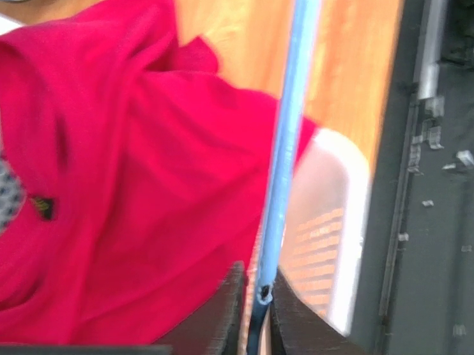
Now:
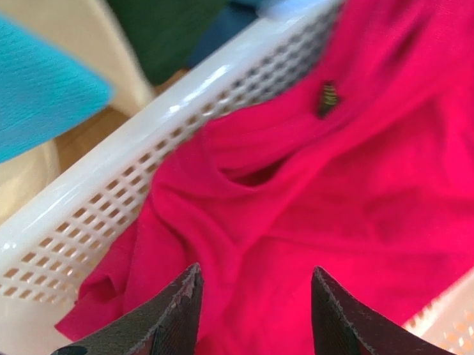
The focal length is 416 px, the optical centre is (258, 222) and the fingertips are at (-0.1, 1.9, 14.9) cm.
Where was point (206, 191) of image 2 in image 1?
out of view
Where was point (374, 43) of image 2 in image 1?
[38, 152]
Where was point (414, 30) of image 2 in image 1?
[59, 125]
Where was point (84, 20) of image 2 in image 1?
out of view
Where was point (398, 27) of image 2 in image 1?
[44, 130]
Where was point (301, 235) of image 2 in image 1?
[106, 306]
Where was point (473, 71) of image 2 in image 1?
[131, 119]
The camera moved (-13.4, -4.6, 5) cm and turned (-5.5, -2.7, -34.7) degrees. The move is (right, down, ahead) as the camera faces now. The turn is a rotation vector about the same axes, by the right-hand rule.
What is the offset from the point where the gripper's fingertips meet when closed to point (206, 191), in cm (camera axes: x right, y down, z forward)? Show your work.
In image 1: out of view, so can't triangulate
Estimated depth: about 22.9 cm
Right of the camera = (x - centre x) * depth / focal length = (206 - 258) * 22.9 / 416 = -2.9 cm
Down from the camera = (y - centre y) * depth / focal length = (191 - 222) * 22.9 / 416 = -1.7 cm
From the fingertips = (right, down, depth) - fingertips = (-2.9, -1.7, 22.9) - (-0.1, 1.9, 14.9) = (-2.8, -3.6, 8.0) cm
Between the fingers? no
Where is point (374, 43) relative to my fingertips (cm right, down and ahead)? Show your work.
In image 1: (38, 152)
Lens distortion: small
With the camera's turn undone = (38, 152) rotated by (5.5, 2.7, 34.7) degrees = (145, 4)
Disparity in x = 145 - 374 = -229 px
Pixels from centre = 145 - 258 = -113 px
Depth = (focal length * move right - pixels from centre * move ahead) / disparity = (416 * (-13.4) - (-113) * 5) / (-229) = (-5574.4 - (-565)) / (-229) = -5009.4 / (-229) = 21.9 cm
Right of the camera = (x - centre x) * depth / focal length = (374 - 258) * 21.9 / 416 = 6.1 cm
Down from the camera = (y - centre y) * depth / focal length = (43 - 222) * 21.9 / 416 = -9.4 cm
From the fingertips = (right, down, depth) - fingertips = (6.1, -9.4, 21.9) - (-0.1, 1.9, 14.9) = (6.2, -11.3, 7.0) cm
Between the fingers? no
